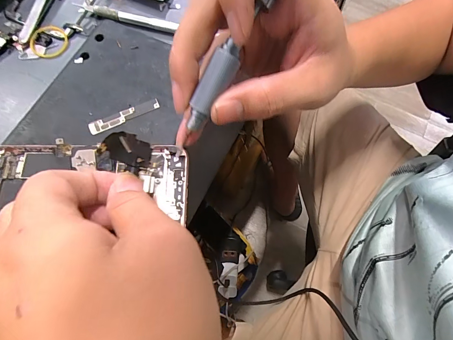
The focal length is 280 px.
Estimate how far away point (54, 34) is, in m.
0.236
